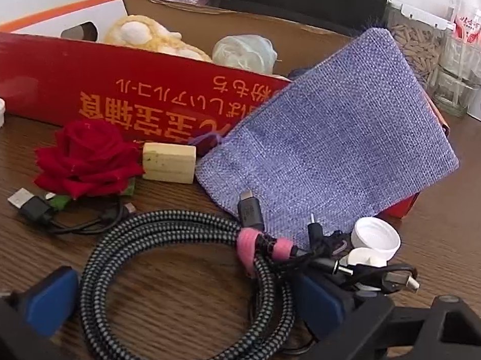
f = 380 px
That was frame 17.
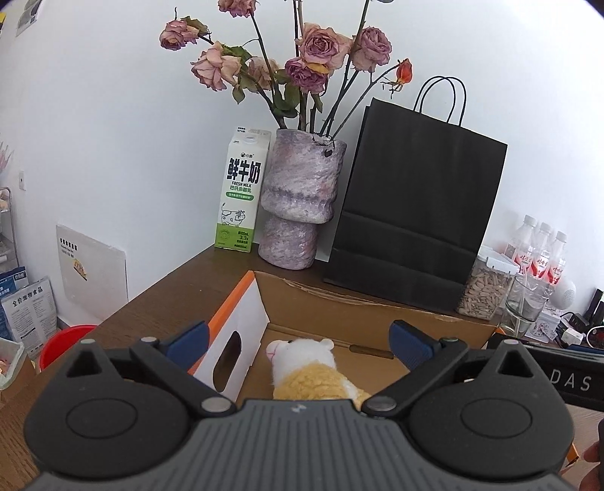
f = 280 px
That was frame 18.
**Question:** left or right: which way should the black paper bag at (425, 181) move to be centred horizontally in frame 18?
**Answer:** Left

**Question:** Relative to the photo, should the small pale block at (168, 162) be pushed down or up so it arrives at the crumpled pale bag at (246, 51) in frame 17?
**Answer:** Up

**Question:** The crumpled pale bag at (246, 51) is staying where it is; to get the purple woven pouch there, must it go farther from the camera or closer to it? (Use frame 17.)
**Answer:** Farther

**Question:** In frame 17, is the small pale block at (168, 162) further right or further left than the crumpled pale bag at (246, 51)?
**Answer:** Left

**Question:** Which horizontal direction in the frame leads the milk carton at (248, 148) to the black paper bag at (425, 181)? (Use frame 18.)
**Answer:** Right

